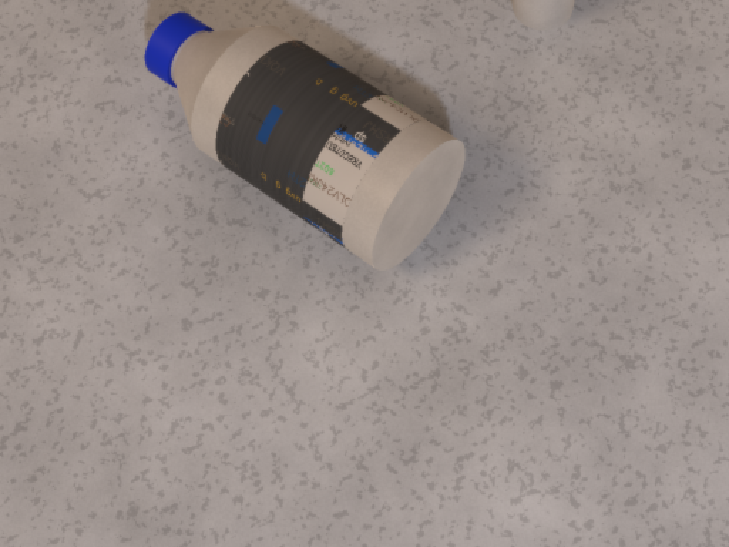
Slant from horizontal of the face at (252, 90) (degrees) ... 18°
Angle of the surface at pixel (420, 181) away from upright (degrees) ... 0°
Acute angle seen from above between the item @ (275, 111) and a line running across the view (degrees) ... 38°
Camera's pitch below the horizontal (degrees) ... 64°
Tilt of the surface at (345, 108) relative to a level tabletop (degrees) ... 9°
